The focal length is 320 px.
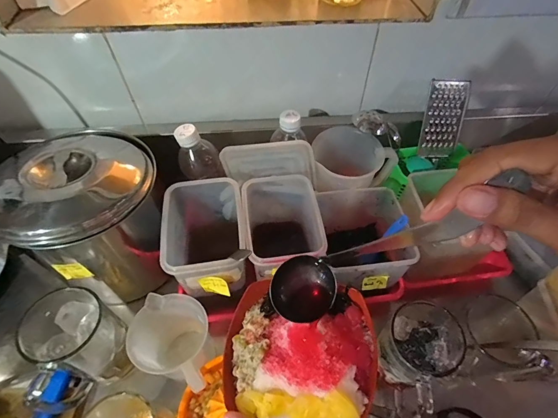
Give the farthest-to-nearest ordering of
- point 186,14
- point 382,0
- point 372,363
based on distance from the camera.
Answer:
1. point 382,0
2. point 186,14
3. point 372,363

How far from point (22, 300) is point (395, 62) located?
30.07 inches

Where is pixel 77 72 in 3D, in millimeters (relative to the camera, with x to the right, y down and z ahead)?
(-302, -207, 508)

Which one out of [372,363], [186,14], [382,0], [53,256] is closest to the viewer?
[372,363]

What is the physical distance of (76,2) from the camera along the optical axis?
19.75 inches

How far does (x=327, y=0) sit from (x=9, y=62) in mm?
484

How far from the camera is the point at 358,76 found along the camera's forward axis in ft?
1.858

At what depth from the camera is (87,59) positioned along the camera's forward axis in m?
0.493

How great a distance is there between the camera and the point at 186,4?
1.679 ft

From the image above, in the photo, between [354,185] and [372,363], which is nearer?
[372,363]

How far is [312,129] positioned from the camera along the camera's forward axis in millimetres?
590

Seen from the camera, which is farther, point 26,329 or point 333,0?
point 26,329

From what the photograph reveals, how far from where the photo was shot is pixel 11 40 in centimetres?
46.0

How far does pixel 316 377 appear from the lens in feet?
1.026

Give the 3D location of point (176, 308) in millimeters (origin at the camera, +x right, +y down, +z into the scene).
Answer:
(-136, 134, 444)

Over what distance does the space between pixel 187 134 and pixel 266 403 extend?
0.348m

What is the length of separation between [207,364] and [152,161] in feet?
0.974

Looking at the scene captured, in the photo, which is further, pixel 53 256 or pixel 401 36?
pixel 401 36

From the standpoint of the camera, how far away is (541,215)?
0.146 m

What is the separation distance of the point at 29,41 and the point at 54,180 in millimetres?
211

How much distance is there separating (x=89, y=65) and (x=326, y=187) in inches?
15.90

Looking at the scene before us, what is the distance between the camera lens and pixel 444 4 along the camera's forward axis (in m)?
0.462

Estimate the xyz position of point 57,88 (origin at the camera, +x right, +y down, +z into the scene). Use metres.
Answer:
(-0.342, -0.188, 0.525)
